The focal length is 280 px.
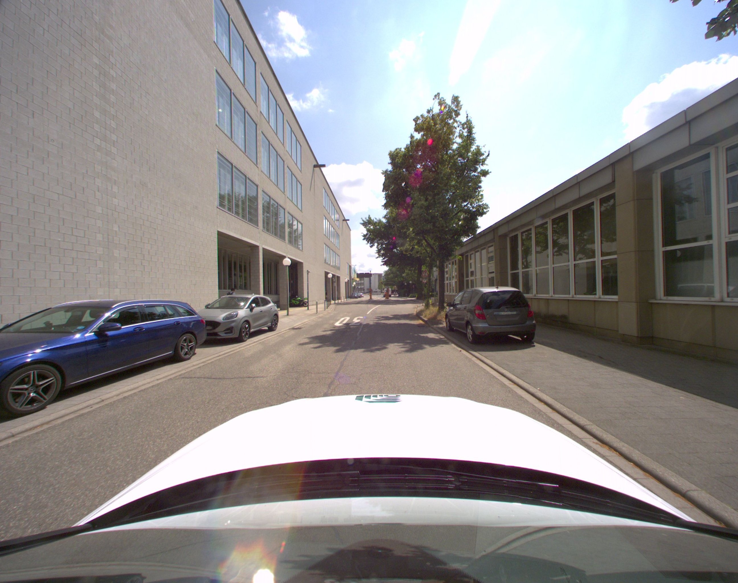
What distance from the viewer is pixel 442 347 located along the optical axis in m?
7.69

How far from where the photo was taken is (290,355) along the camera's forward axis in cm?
678

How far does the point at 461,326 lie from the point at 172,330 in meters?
7.91

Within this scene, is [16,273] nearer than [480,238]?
Yes

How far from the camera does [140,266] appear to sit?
956cm

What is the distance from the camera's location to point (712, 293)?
18.2 ft

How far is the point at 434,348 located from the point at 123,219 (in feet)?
34.6

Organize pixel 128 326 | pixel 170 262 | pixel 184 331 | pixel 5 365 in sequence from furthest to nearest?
pixel 170 262, pixel 184 331, pixel 128 326, pixel 5 365

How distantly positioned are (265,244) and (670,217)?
66.3 feet

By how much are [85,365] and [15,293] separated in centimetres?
423

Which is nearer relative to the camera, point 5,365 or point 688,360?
point 5,365

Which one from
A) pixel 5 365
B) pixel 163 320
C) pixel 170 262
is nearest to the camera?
pixel 5 365

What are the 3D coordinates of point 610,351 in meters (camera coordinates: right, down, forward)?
(5.34, 1.37, 6.25)

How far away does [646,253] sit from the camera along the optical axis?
6.75 meters

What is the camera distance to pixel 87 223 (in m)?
7.85

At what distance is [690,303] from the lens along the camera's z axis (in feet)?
19.2

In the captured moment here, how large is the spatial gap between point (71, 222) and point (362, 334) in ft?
28.9

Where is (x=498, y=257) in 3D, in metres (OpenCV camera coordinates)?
(6.55, -1.68, 14.57)

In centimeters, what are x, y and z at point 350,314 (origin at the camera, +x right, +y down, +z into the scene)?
(-158, 167, 1877)

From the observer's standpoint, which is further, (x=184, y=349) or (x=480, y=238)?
(x=480, y=238)

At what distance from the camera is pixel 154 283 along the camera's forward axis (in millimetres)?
10120

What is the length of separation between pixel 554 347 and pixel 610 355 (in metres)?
1.15

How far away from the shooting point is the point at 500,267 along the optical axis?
14.5 m
